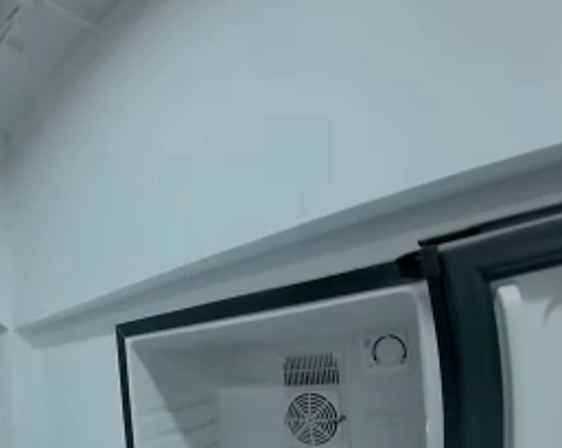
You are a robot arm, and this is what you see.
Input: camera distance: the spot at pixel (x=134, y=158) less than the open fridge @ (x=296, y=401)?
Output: no
